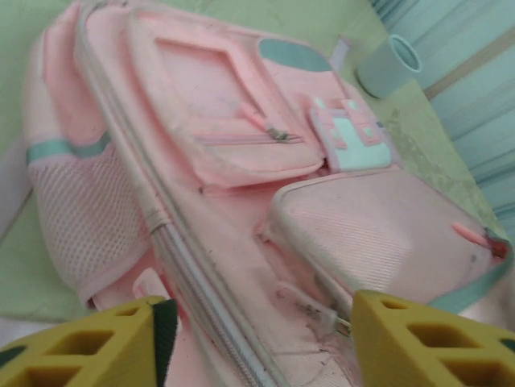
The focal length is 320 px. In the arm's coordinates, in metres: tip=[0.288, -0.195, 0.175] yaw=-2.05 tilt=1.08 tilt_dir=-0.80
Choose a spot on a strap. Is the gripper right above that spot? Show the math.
Strap: pixel (14, 181)
Spot straight below the gripper: (185, 333)
Offset right in the picture ≈ -0.105 m
Offset up in the picture ≈ 0.096 m
Picture right, in the arm's axes = (cos(yaw), sin(yaw)) = (cos(-2.05), sin(-2.05)) = (-0.461, -0.887)
Picture up, in the arm's axes = (-sin(yaw), cos(yaw)) = (0.887, -0.461)
Move = offset right × picture right + offset up × picture up = -0.105 × (-0.461, -0.887) + 0.096 × (0.887, -0.461) = (0.134, 0.049) m
Goal = tip + move = (0.288, -0.195) + (0.134, 0.049) = (0.422, -0.146) m
Distance to move = √(0.134² + 0.049²) = 0.143 m
Lined up (within 0.02 m)? 0.143 ≥ 0.02, so no
